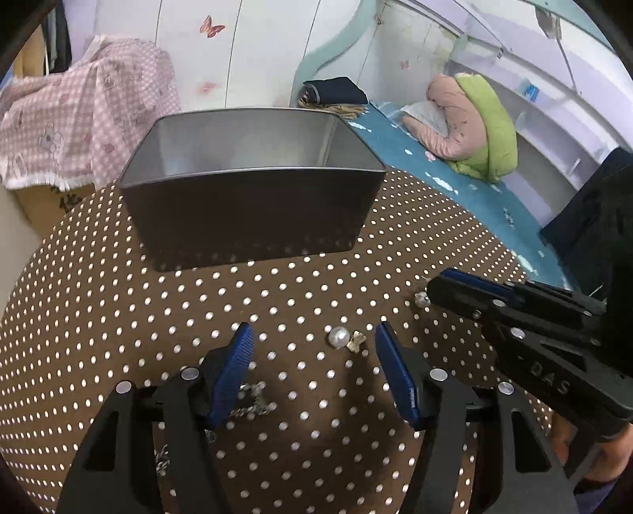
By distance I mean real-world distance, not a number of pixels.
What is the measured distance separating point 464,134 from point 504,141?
0.874 ft

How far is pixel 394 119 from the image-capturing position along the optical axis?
4.240 ft

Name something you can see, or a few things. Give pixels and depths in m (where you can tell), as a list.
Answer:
- carton [46, 205]
- silver chain bracelet [253, 403]
- dark metal box [249, 210]: 0.119 m

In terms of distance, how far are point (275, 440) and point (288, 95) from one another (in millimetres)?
1539

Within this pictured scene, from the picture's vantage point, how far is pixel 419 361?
84mm

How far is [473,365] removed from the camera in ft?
0.45

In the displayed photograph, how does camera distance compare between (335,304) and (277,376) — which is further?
(335,304)

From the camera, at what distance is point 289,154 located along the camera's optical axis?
0.639 ft

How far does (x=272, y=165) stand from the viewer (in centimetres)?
20.0

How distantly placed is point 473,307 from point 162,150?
0.754ft

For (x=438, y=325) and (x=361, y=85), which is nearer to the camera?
(x=438, y=325)

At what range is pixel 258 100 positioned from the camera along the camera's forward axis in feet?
3.71

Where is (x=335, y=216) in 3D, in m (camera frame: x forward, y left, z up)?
(0.142, -0.010, 0.029)

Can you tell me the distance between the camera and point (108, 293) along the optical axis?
11.4 centimetres

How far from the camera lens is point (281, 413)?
4.10 inches

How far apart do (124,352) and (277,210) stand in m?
0.12

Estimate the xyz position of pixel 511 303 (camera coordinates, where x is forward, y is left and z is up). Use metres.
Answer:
(0.107, -0.111, -0.022)

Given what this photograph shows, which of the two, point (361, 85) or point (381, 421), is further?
point (361, 85)
